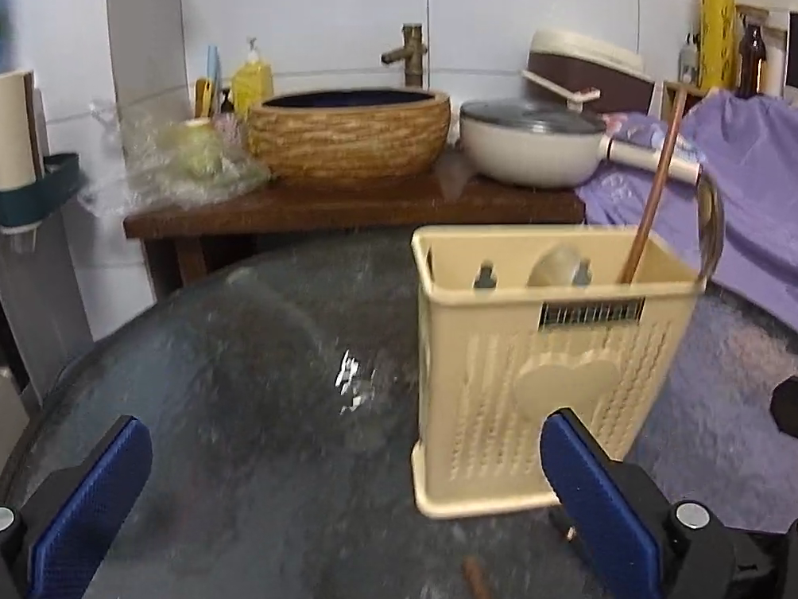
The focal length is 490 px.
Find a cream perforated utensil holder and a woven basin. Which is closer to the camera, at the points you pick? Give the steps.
Cream perforated utensil holder: at (509, 352), depth ≈ 20.6 cm
Woven basin: at (328, 137), depth ≈ 75.5 cm
Depths: 20.6 < 75.5
Answer: cream perforated utensil holder
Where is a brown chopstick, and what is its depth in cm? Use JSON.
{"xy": [474, 575], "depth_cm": 22.2}
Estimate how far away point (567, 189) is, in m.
0.81
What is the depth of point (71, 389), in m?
0.38
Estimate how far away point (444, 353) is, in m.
0.21
